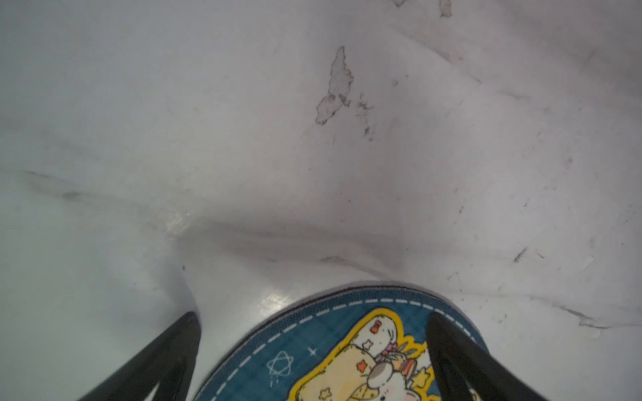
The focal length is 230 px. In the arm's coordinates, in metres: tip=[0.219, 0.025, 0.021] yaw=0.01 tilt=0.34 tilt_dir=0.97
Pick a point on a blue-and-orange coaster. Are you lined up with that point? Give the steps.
Blue-and-orange coaster: pixel (342, 348)
Going straight down, the gripper lands at: (315, 316)
Offset right in the image ≈ 0.013 m
Offset up in the image ≈ -0.017 m
Image right, in the arm's axes = (cos(yaw), sin(yaw)) = (cos(0.01), sin(0.01)) = (1.000, 0.010)
Image up, in the arm's axes = (-sin(yaw), cos(yaw)) = (-0.010, 1.000)
Move = offset right × image right + offset up × image up = 0.013 × (1.000, 0.010) + (-0.017) × (-0.010, 1.000) = (0.013, -0.017) m
New position = tip + move = (0.219, 0.025) + (0.013, -0.017) = (0.232, 0.008) m
Distance to move = √(0.013² + (-0.017)²) = 0.021 m
Lined up (within 0.02 m)? 0.021 ≥ 0.02, so no
